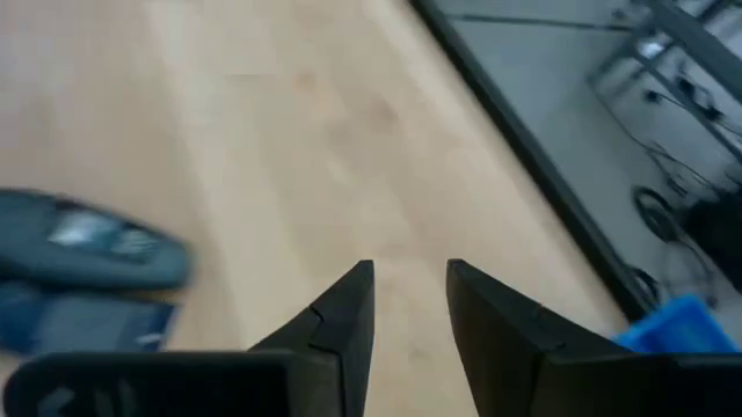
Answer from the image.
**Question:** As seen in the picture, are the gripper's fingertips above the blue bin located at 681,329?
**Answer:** yes

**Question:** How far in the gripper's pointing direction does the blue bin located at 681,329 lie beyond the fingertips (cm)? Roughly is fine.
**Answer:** around 13 cm

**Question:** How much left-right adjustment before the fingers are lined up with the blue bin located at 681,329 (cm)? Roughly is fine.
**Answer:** right: 22 cm

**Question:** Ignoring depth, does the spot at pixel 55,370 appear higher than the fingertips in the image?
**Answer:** no

